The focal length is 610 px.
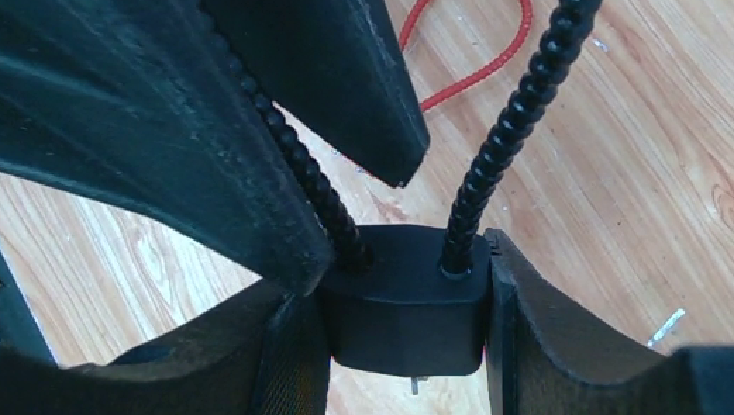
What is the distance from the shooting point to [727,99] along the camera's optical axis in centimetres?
30.6

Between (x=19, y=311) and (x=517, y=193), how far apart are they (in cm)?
29.3

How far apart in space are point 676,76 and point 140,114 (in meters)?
0.308

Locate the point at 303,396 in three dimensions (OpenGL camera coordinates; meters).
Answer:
(-0.010, -0.031, -0.104)

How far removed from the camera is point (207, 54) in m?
0.078

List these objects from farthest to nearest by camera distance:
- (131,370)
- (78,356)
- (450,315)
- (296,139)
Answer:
(78,356), (450,315), (296,139), (131,370)

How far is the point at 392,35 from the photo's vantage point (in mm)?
102

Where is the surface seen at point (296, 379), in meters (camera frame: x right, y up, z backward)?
(-0.011, -0.027, -0.099)

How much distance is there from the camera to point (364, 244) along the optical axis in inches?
4.66

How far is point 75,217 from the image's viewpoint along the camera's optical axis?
37.0 cm

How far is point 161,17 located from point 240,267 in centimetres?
28.7

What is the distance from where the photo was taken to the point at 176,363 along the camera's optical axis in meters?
0.073

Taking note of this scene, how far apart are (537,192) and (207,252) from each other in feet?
0.612

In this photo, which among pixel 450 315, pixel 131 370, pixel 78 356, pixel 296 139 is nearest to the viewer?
pixel 131 370

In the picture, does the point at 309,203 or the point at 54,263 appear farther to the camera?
the point at 54,263

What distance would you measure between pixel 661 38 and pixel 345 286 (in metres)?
0.280

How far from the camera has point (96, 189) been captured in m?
0.099

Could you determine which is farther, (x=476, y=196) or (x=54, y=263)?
(x=54, y=263)

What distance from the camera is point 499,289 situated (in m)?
0.103

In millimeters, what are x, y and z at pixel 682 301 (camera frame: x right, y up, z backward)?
(166, -50, -305)

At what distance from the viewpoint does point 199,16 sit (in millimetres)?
78

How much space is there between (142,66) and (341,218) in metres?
0.043
